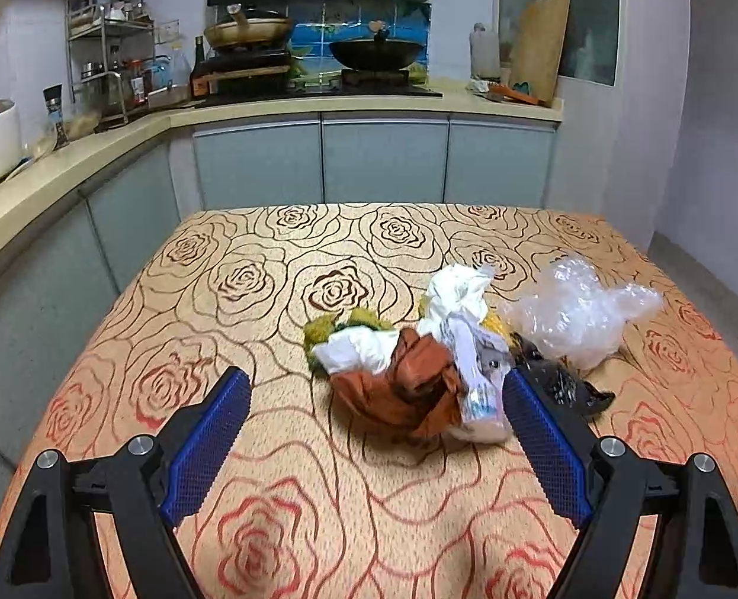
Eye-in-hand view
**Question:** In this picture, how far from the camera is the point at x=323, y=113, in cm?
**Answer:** Approximately 87.5 centimeters.

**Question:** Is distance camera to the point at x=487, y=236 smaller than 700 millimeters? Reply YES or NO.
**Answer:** YES

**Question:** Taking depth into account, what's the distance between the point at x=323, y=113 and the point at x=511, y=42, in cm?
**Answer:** ~89.6 centimeters

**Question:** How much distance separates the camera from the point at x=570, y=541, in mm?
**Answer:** Maybe 147 millimeters.

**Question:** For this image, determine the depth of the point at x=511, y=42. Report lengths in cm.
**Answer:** 110.7 centimeters or so.

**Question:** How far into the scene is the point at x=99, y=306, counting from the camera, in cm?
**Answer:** Approximately 53.1 centimeters.

